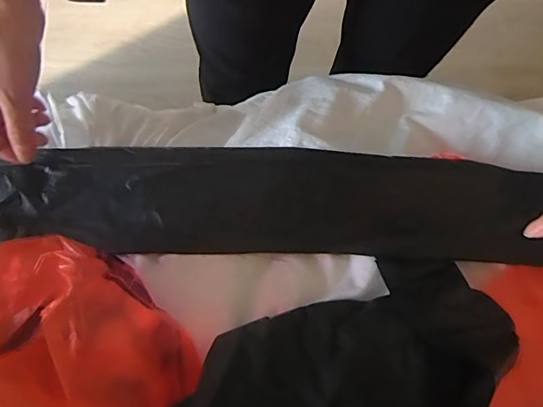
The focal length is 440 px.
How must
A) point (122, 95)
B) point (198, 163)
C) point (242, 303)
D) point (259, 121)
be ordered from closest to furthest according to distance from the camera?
point (242, 303) < point (198, 163) < point (259, 121) < point (122, 95)

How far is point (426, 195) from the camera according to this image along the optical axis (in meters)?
0.370

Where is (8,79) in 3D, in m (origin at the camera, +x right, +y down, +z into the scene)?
(-0.187, -0.088, 0.319)

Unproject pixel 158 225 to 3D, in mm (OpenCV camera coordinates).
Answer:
(-92, 18, 360)

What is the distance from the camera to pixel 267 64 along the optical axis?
2.134 ft

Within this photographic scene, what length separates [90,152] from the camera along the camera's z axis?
0.395m

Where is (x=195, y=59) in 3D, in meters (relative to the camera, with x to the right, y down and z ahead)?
(-0.207, -0.392, 1.210)

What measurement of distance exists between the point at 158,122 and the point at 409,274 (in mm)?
270

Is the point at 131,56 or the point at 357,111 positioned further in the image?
the point at 131,56

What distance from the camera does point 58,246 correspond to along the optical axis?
30.3 centimetres

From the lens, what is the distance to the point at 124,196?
0.377 m

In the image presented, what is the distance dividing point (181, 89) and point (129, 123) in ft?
2.690

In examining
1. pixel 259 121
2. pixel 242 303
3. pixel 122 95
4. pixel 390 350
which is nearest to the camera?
pixel 390 350

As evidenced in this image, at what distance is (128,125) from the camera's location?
16.40 inches

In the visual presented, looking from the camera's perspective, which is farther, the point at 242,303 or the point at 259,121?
the point at 259,121

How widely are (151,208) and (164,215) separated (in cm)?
1.3

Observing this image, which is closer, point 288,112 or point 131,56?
point 288,112

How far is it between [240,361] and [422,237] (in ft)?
0.591

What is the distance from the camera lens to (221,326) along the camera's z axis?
0.332m

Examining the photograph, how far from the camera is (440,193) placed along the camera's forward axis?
0.371m

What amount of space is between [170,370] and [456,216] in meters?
0.261

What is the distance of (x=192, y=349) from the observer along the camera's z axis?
0.329 metres

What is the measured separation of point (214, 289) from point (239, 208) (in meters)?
0.068
